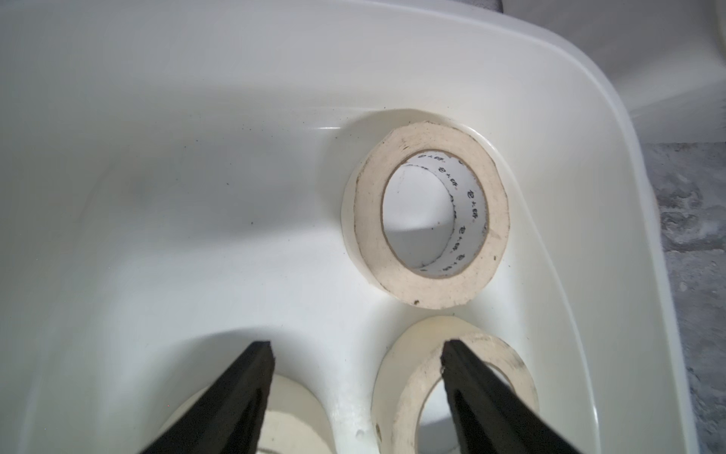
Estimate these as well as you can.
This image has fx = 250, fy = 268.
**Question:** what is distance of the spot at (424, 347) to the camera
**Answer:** 16.7 centimetres.

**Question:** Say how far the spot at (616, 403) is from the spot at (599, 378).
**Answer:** 1.3 centimetres.

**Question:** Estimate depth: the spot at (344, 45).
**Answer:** 13.0 centimetres.

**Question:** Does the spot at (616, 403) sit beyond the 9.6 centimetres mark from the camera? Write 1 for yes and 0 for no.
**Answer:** 1

